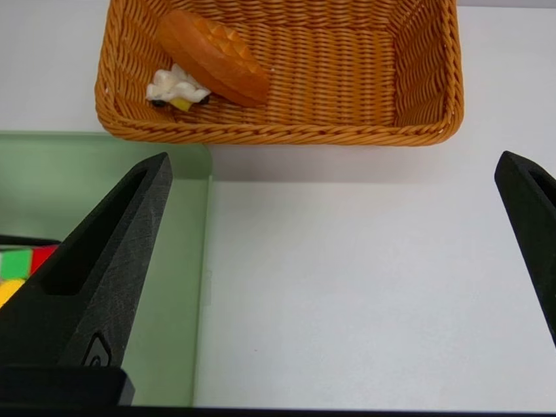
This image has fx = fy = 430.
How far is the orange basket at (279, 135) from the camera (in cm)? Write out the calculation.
Physical span ≈ 29.8 cm
Edge pixels: (102, 46), (460, 46)
Span in pixels = 460 - 102 = 358 px
Depth = focal length · physical span / span in pixels = 430 · 29.8 / 358 = 35.8 cm
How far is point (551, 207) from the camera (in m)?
0.09
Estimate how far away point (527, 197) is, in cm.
9.5
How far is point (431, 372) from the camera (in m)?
0.36
